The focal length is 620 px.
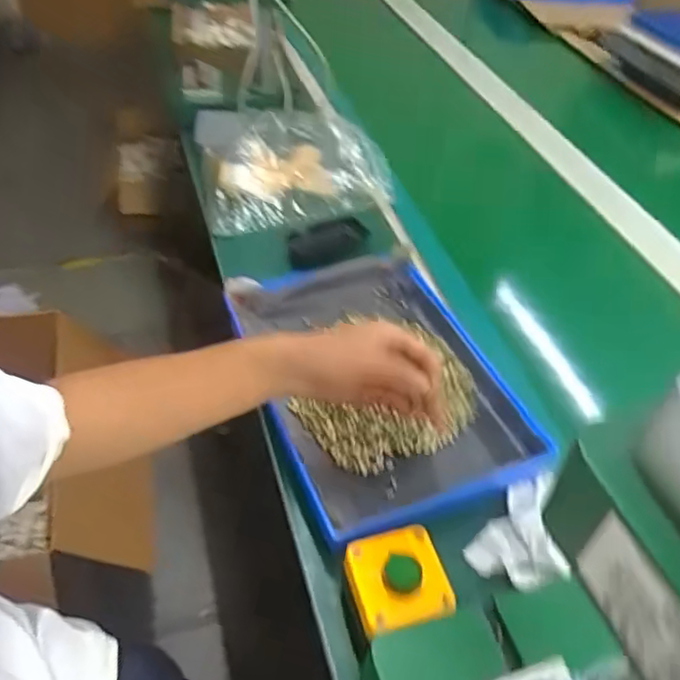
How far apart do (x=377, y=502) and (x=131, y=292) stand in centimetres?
141.3

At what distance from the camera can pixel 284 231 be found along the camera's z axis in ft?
2.707

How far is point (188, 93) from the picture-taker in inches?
39.55

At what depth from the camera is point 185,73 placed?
1.048 meters

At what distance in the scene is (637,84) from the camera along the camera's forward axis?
51.82 inches

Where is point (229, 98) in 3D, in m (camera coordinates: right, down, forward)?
(-0.186, -0.407, 1.038)

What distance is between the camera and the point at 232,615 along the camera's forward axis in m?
1.317

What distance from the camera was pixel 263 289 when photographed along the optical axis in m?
0.701

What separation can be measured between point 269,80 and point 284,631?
43.03 inches

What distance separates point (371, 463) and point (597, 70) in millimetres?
1240

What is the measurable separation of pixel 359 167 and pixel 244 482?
2.341ft

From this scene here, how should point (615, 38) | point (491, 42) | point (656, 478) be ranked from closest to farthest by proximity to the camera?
point (656, 478) < point (615, 38) < point (491, 42)

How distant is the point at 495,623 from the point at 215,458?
94.9 cm

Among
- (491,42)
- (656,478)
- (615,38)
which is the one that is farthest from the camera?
(491,42)

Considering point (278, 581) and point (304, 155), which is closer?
point (304, 155)

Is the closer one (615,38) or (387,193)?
(387,193)

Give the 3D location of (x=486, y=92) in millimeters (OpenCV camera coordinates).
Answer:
(286, -484, 1202)

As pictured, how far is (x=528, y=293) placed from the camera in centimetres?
234.1

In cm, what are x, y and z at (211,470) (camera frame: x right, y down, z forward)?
(-27.3, 27.9, 131.2)

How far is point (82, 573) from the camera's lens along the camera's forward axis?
3.026 ft

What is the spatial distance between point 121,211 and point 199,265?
0.463 metres

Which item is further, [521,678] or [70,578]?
[70,578]

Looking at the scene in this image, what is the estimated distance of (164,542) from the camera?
49.39 inches
